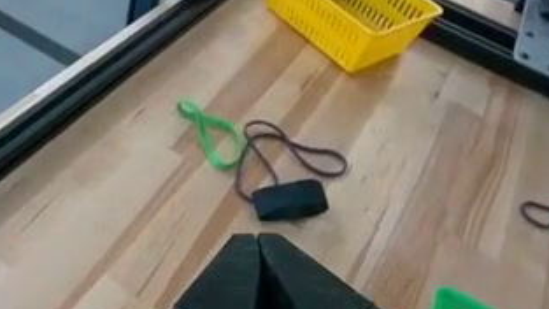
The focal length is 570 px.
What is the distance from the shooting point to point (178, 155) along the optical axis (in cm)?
41.7

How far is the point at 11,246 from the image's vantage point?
1.069ft

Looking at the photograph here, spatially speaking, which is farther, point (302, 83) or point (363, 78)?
point (363, 78)

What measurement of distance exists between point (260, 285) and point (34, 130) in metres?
0.333

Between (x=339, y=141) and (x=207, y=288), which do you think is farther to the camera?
(x=339, y=141)

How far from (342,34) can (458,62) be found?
16.2cm

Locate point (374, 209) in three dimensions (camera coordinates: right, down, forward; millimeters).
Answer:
(74, 42, 439)

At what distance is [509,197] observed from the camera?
0.495 metres

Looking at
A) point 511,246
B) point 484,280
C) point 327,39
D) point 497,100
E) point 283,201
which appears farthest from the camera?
point 497,100

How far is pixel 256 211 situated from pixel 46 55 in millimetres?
1586

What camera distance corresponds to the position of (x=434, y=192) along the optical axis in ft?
1.547

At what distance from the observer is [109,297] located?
0.325 metres

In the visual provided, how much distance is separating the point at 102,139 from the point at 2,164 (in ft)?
0.249

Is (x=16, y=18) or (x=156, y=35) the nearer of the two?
(x=156, y=35)

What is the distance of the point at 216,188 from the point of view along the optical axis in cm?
40.7

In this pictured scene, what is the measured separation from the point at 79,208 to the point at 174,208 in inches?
2.50

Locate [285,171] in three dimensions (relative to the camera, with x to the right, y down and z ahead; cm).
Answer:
(0.7, 1.3, 44.0)

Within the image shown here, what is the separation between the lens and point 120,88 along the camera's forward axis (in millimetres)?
449

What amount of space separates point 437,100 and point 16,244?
404mm

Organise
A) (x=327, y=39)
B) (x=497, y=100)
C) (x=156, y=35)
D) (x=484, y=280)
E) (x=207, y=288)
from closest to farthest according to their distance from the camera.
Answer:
(x=207, y=288) < (x=484, y=280) < (x=156, y=35) < (x=327, y=39) < (x=497, y=100)

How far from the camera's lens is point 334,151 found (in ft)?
1.538

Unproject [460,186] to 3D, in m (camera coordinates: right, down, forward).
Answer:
(0.150, 0.027, 0.486)

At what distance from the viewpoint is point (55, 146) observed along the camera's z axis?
1.276ft
